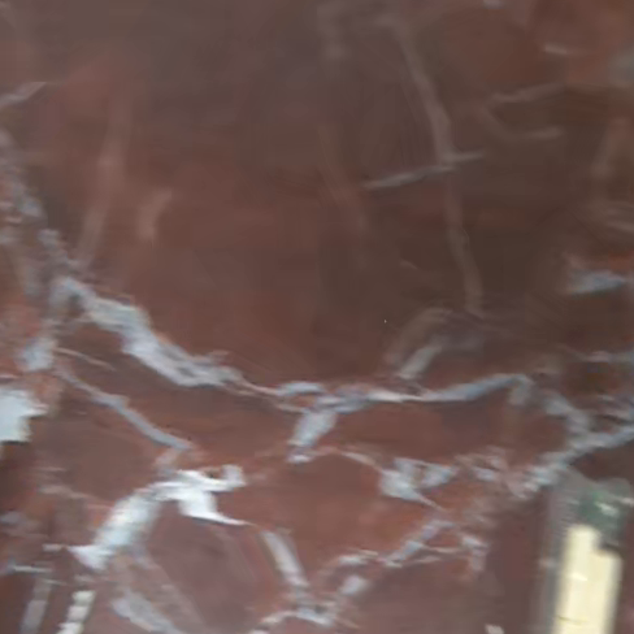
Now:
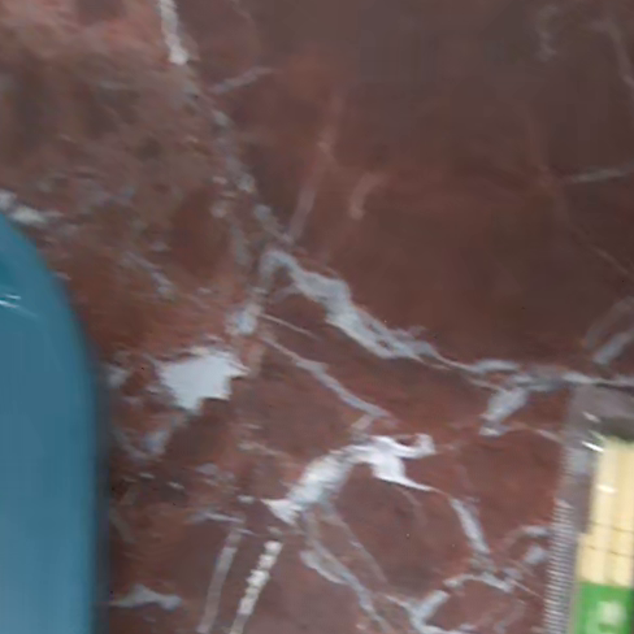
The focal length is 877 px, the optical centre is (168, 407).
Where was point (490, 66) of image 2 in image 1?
[276, 69]
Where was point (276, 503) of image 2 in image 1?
[83, 549]
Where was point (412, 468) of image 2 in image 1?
[222, 502]
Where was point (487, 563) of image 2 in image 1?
[305, 597]
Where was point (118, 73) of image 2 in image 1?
out of view
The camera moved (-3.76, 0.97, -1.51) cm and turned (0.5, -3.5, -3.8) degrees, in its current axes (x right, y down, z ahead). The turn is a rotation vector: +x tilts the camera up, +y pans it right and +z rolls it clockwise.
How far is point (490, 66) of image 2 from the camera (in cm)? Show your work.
Match in image 1: (276, 69)
Lens distortion: small, but non-square pixels can throw off triangulation
Depth by eye ≈ 21.8 cm
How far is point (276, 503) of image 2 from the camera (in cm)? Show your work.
Match in image 1: (83, 549)
Lens distortion: small, but non-square pixels can throw off triangulation
Depth by eye ≈ 22.6 cm
